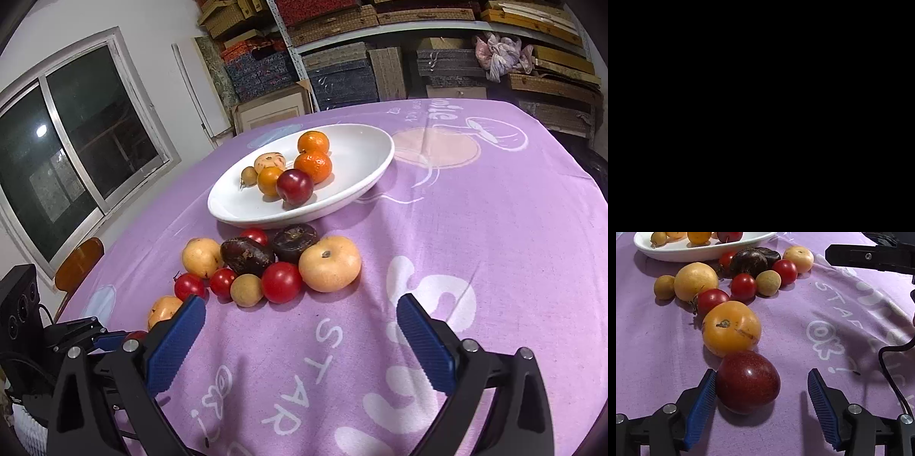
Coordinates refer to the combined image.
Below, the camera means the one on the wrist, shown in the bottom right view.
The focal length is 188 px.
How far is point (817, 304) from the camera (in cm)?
20.4
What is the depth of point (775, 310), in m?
0.190
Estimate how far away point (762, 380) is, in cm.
9.4
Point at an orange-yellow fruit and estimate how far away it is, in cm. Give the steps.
Pixel: (731, 328)
Opposite edges: (702, 335), (759, 319)
Apparent size = √((759 − 702)² + (335 − 319)²) = 59 px
Real size ≈ 4.1 cm
Distance from the camera = focal length × real size / apparent size = 188 × 4.1 / 59 = 13.1 cm
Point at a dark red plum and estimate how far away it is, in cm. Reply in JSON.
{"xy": [747, 381], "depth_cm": 9.3}
